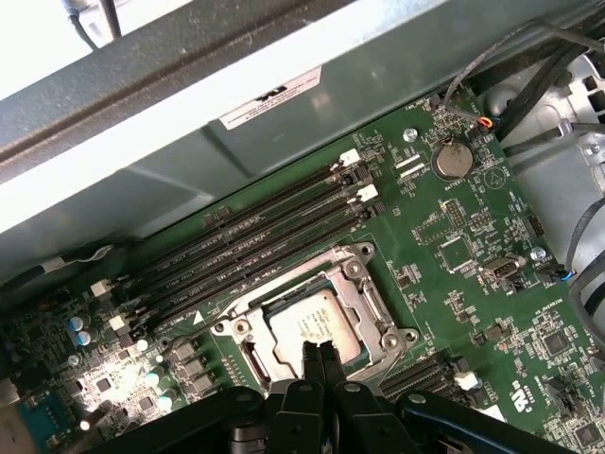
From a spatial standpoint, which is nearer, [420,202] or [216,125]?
[216,125]

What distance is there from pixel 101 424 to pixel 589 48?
0.351 metres

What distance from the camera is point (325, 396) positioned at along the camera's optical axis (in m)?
0.109

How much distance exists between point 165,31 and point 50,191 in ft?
0.108

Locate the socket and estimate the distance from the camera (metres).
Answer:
(364, 285), 0.210 metres

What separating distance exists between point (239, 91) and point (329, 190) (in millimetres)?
148

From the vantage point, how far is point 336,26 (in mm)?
62

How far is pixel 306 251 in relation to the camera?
0.214 metres

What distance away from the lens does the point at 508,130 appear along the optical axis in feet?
0.740

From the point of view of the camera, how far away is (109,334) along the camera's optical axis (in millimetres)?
215

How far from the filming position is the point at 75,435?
0.692ft

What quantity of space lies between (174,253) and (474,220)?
17.3 cm

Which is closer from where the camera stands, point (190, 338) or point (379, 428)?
point (379, 428)

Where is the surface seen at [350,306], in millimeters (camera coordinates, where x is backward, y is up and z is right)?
(-209, -41, 28)

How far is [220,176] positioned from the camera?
16.4cm

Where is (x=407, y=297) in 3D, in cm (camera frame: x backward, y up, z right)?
(-21.7, -3.7, 6.2)

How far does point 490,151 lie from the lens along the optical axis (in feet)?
0.707

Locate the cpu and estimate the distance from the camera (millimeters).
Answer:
(307, 323), 208 millimeters

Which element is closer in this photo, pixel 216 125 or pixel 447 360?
pixel 216 125
